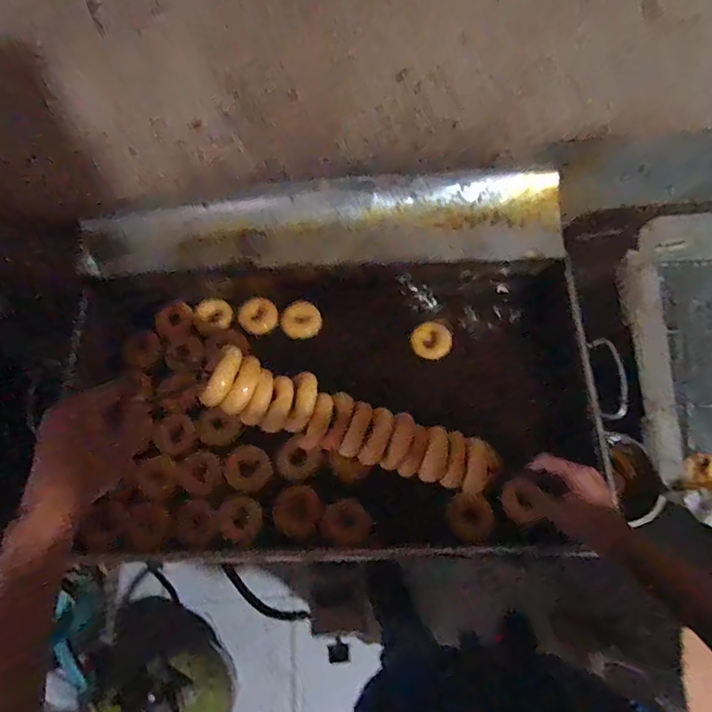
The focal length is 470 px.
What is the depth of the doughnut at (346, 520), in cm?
75.6
